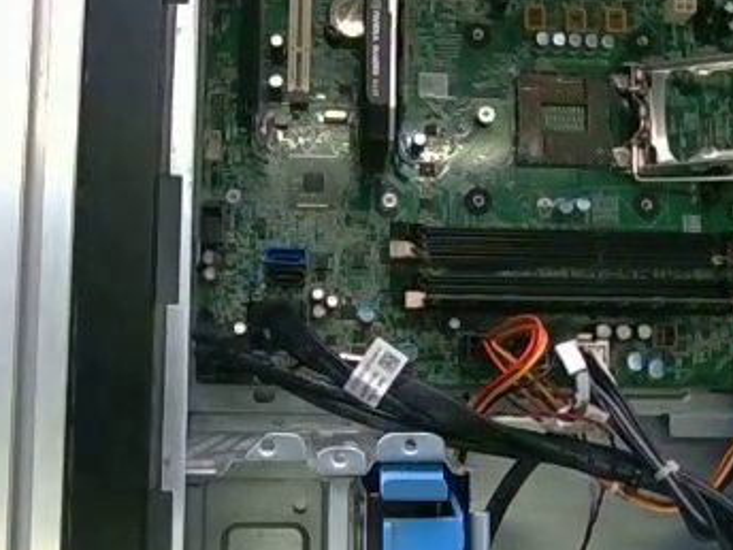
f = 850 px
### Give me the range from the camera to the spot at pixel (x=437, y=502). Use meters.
About 0.218 meters

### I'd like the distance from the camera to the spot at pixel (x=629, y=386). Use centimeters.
About 36.3 centimeters

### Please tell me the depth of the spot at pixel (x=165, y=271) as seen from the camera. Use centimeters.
About 20.6 centimeters

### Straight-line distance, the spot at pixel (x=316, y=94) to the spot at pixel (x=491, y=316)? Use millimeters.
About 122 millimeters

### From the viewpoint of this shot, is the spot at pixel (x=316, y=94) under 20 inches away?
Yes

